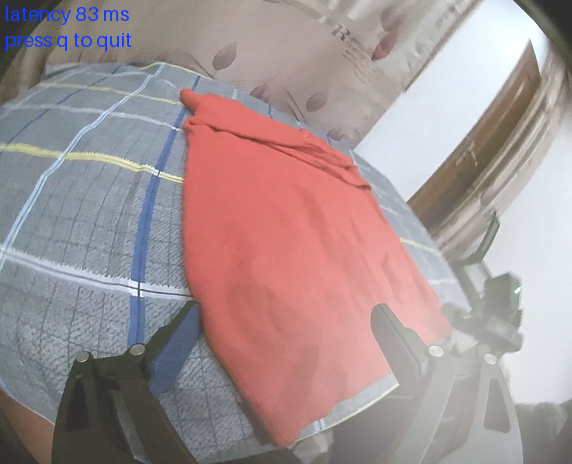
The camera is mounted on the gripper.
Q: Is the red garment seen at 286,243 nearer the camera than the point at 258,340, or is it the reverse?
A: point at 258,340
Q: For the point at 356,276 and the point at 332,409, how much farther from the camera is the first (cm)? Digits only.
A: 9.2
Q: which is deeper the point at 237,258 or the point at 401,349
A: point at 237,258
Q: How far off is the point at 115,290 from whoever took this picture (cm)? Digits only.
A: 9.0
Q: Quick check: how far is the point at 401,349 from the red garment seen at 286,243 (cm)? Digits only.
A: 13.1
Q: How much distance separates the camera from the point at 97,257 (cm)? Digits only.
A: 9.2
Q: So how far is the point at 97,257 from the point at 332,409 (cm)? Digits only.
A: 18.0
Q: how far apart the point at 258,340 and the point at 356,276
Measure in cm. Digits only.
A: 12.8
